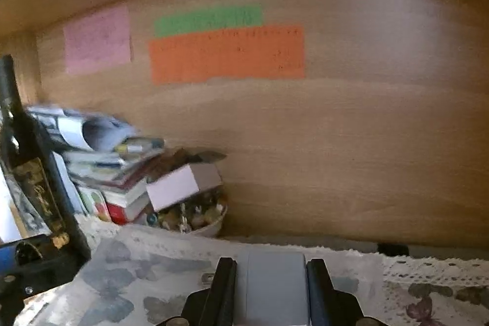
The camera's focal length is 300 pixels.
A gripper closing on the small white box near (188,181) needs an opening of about 1.4 inches.
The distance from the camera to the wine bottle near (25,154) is 9.9 inches.
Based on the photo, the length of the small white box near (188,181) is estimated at 3.6 inches.
